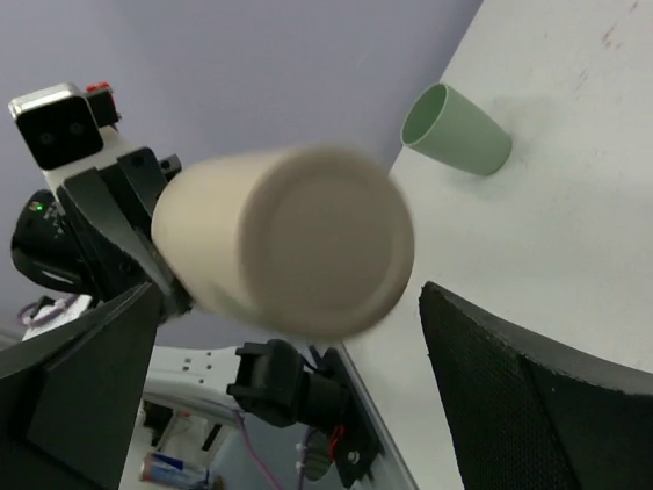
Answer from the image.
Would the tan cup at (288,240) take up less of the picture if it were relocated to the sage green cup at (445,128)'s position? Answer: yes
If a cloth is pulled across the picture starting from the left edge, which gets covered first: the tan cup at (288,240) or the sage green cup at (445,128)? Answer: the tan cup
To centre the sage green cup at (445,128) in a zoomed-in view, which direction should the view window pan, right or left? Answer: right
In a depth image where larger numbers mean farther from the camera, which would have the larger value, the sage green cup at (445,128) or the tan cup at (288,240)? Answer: the sage green cup
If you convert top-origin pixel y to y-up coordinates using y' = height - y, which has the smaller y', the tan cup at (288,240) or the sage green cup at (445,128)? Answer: the tan cup
